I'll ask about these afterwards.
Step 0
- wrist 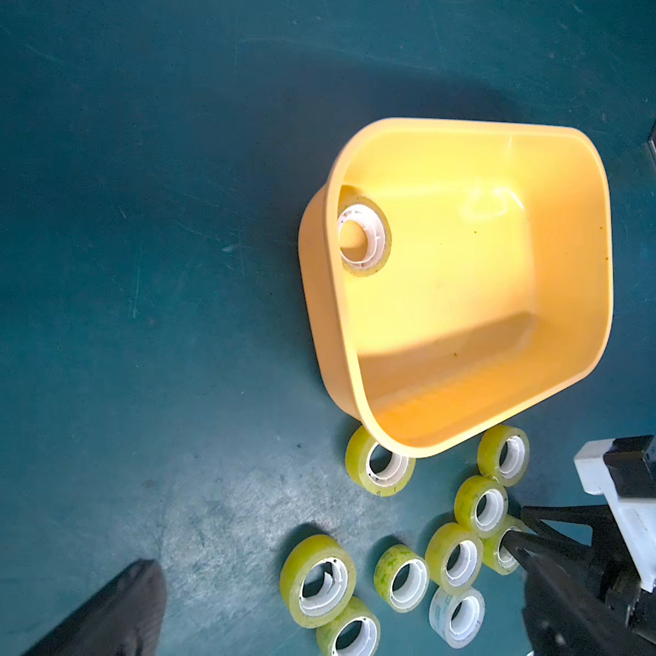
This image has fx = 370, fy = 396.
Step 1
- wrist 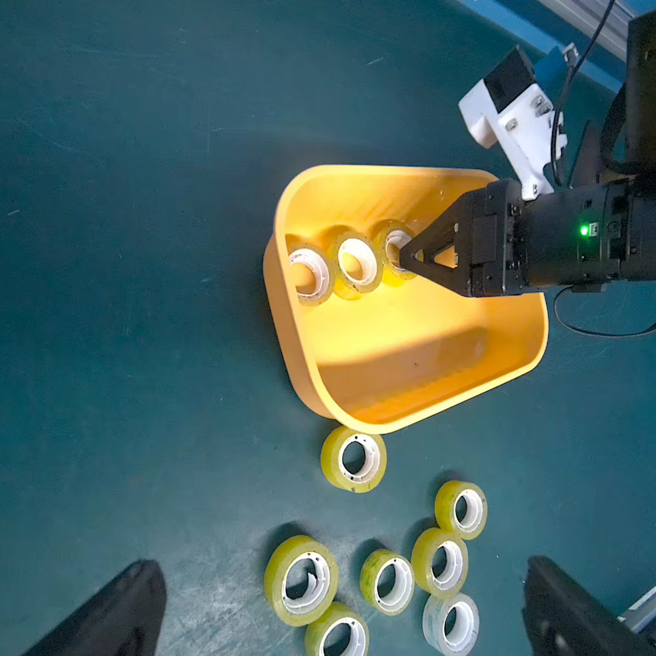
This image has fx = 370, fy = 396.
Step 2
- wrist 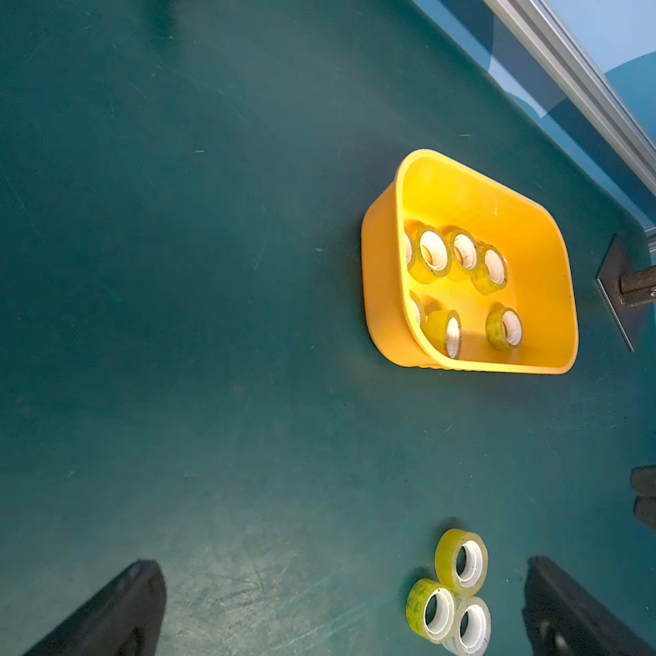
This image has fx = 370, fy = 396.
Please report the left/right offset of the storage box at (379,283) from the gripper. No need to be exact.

3 cm to the right, more or less.

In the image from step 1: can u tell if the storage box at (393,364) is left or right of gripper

Should be right.

